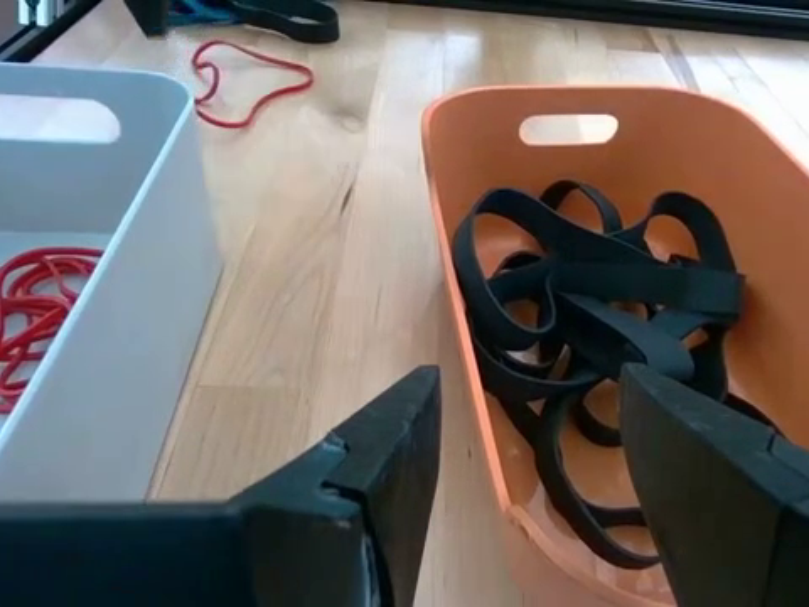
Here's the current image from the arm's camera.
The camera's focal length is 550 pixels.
Assuming x increases rightward, does the white basket seen at [27, 194] have a smaller x-coordinate than the image's centre pixel? Answer: yes
Moving sideways, through which edge could the white basket seen at [27, 194] leave the frame after the shorter trip: left or right? Answer: left
